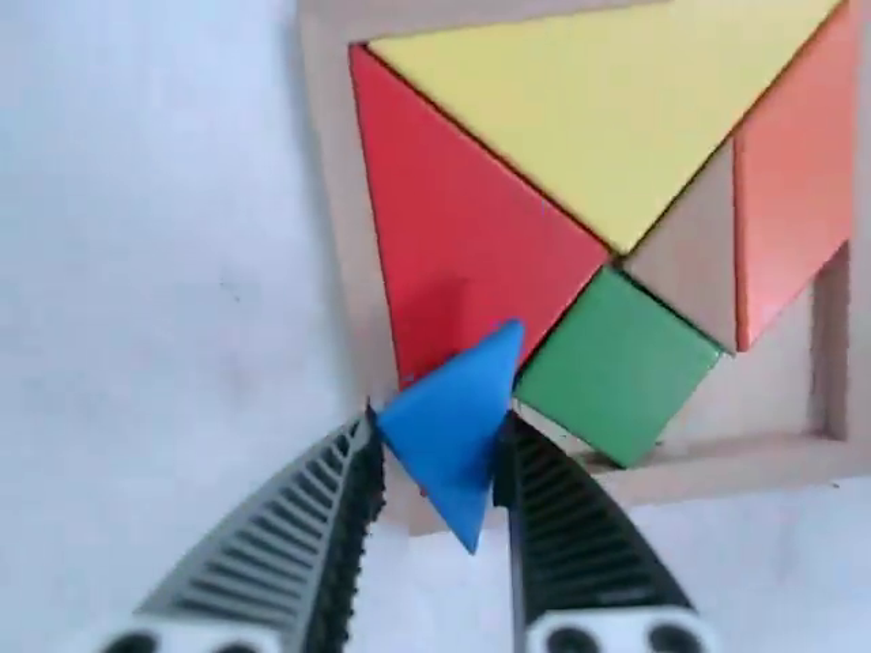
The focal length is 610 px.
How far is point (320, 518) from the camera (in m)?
0.095
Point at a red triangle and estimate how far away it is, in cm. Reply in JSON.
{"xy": [456, 238], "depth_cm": 13.1}
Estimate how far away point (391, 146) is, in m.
0.126
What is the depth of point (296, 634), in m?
0.076
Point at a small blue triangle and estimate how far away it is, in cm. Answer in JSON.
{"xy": [451, 422], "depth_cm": 11.5}
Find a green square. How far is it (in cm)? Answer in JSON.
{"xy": [614, 366], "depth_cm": 13.8}
